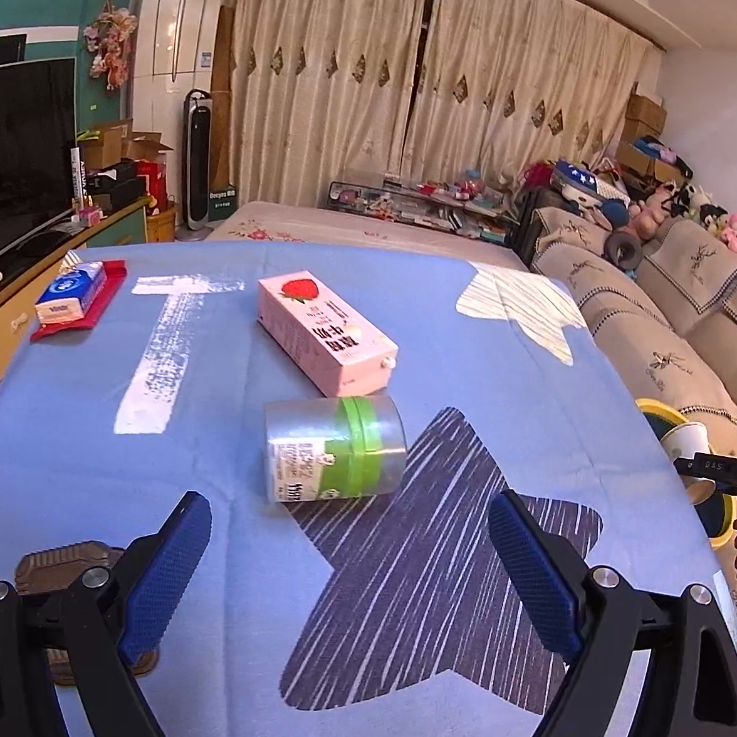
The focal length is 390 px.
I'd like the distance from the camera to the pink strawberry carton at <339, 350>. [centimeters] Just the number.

24.1

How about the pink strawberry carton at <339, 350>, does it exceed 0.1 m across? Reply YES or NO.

NO

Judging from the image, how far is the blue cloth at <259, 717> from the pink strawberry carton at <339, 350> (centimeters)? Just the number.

20.9

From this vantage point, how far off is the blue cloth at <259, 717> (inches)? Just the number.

4.6

